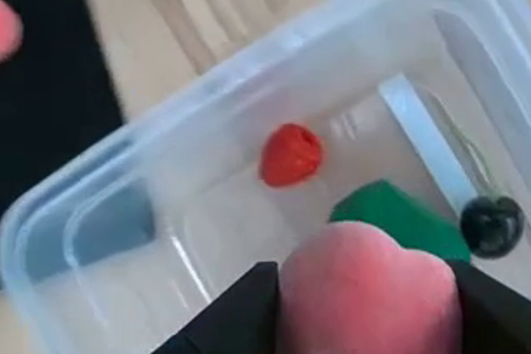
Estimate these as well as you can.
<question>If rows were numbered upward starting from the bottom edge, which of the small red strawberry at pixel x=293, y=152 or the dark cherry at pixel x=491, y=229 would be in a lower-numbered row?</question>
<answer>the dark cherry</answer>
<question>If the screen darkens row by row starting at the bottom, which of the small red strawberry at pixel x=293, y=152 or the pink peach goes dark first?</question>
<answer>the pink peach</answer>
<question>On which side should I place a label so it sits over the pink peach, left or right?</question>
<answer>right</answer>
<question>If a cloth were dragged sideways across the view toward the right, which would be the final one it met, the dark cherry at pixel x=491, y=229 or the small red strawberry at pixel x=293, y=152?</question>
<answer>the dark cherry</answer>
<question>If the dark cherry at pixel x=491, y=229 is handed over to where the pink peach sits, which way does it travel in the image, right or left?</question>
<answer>left</answer>
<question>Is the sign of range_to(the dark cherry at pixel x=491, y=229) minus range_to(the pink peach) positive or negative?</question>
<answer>positive</answer>
